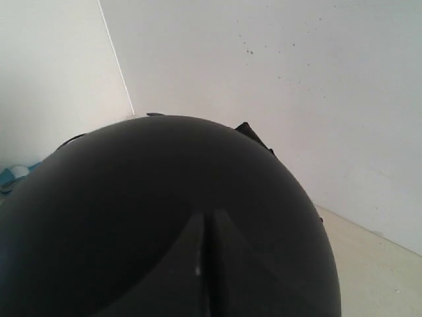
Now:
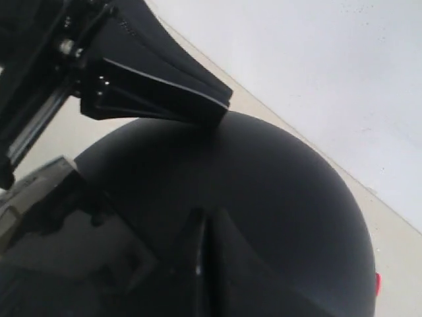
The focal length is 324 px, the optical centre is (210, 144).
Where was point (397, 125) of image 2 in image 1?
[368, 164]
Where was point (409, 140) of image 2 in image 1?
[384, 176]
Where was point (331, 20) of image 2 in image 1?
[282, 94]
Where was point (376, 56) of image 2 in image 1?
[325, 113]
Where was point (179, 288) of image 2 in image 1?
on the gripper
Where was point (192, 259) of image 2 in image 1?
on the gripper
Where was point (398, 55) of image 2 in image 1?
[341, 107]
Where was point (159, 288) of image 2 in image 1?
on the gripper
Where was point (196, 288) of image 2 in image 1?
on the gripper
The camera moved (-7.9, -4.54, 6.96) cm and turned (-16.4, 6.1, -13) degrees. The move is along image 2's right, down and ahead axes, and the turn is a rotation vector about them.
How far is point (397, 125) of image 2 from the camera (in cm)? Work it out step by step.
Same point in image 1: (368, 164)
Lens distortion: small
Corrected for the turn = (368, 164) rotated by (16.4, -6.1, 13) degrees = (331, 102)
Parallax in x = 331 − 397 = -66 px
Pixels from centre = 331 − 210 = 121 px
Depth = (focal length × move right − pixels from centre × move ahead) / parallax = (324 × (-7.9) − 121 × 6.96) / (-66) = (-2559.6 − 842.16) / (-66) = -3401.76 / (-66) = 51.5 cm
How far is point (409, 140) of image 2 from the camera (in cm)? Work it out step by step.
Same point in image 1: (384, 176)
Lens distortion: small
Corrected for the turn = (384, 176) rotated by (16.4, -6.1, 13) degrees = (341, 117)
Parallax in x = 341 − 409 = -68 px
Pixels from centre = 341 − 210 = 131 px
Depth = (focal length × move right − pixels from centre × move ahead) / parallax = (324 × (-7.9) − 131 × 6.96) / (-68) = (-2559.6 − 911.76) / (-68) = -3471.36 / (-68) = 51.0 cm
